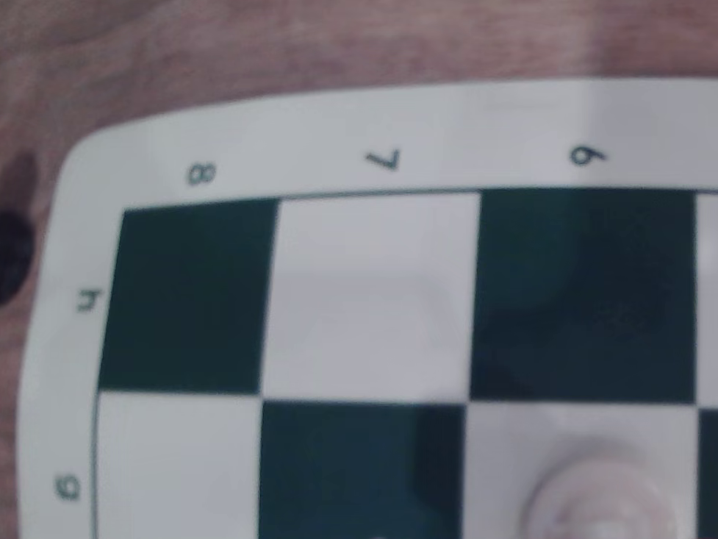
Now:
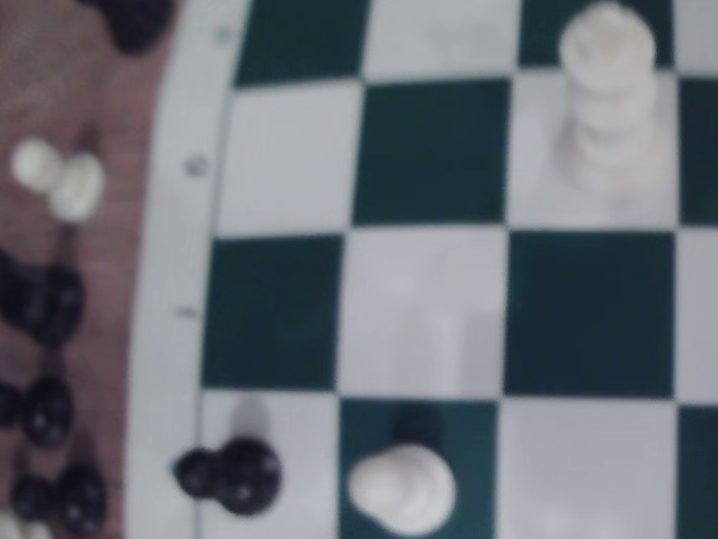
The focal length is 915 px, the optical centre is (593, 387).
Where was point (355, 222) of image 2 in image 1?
out of view
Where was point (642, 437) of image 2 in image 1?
out of view
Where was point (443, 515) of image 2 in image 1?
out of view
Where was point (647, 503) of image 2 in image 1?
out of view
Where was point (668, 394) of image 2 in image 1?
out of view
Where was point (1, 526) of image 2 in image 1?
out of view
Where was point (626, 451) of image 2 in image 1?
out of view
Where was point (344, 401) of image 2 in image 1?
out of view
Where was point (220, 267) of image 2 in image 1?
out of view
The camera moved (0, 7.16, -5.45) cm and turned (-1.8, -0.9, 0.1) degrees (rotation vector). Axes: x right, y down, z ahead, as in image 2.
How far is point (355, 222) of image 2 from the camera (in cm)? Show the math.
Match in image 1: out of view, so can't triangulate
Depth by eye ≈ 20.2 cm
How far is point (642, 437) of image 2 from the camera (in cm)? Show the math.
Match in image 1: out of view, so can't triangulate
Depth by eye ≈ 19.3 cm
